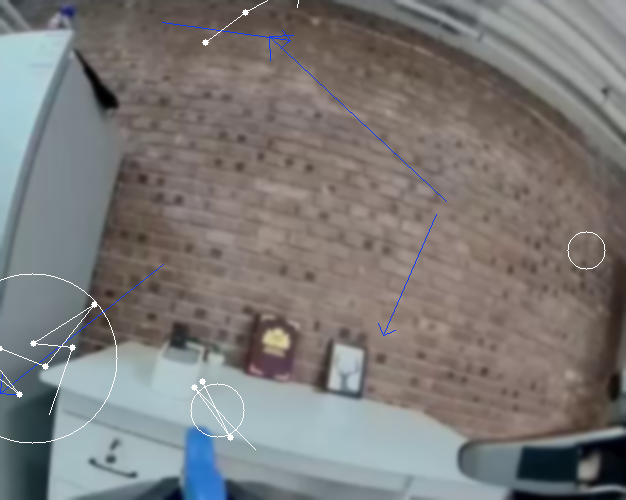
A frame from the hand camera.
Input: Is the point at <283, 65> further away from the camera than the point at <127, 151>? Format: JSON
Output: {"estimate": true}
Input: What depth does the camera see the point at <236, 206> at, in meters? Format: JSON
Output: {"estimate_m": 1.19}
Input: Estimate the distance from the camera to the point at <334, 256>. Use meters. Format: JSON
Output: {"estimate_m": 1.26}
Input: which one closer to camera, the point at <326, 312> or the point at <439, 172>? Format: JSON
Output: {"estimate": "point at <326, 312>"}
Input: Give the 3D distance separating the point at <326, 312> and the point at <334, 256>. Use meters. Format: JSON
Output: {"estimate_m": 0.22}
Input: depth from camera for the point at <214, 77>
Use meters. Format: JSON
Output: {"estimate_m": 1.28}
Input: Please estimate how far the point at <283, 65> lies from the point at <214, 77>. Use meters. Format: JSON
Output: {"estimate_m": 0.31}
